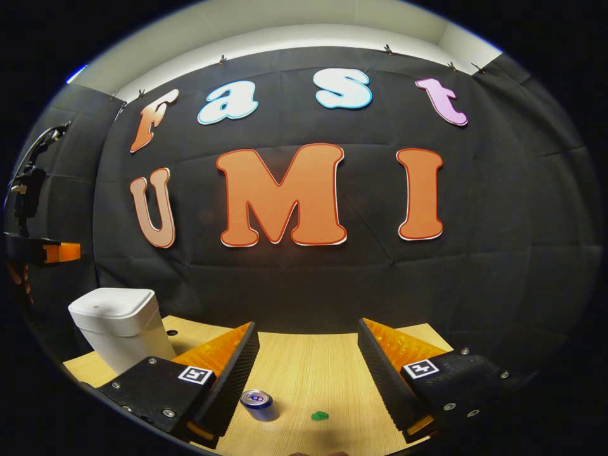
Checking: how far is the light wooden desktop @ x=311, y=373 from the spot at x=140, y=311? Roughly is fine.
0.45 m.
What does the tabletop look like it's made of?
It looks like light-coloured wood or a wood-effect laminate.
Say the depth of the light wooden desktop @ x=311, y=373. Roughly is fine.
0.40 m.
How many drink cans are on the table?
There is one can on the table.
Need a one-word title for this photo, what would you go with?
Workspace
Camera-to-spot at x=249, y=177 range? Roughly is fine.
0.54 m.
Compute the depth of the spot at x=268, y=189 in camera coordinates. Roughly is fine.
0.54 m.
